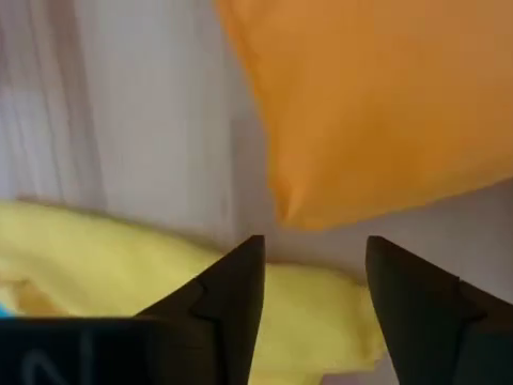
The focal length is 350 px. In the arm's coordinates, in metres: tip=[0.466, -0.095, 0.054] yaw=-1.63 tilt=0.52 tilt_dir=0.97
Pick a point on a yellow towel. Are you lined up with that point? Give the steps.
Yellow towel: pixel (82, 265)
Going straight down, the gripper lands at: (359, 232)
Error right in the picture ≈ -0.176 m
Error up in the picture ≈ -0.034 m
Picture right, in the arm's axes = (cos(yaw), sin(yaw)) = (cos(-1.63), sin(-1.63)) = (-0.059, -0.998)
Picture up, in the arm's axes = (-sin(yaw), cos(yaw)) = (0.998, -0.059)
Move = error right × picture right + error up × picture up = -0.176 × (-0.059, -0.998) + (-0.034) × (0.998, -0.059) = (-0.024, 0.178) m
Target = tip + move = (0.466, -0.095) + (-0.024, 0.178) = (0.442, 0.083) m
Distance to move = √((-0.024)² + 0.178²) = 0.180 m
Lined up (within 0.02 m)? 0.180 ≥ 0.02, so no
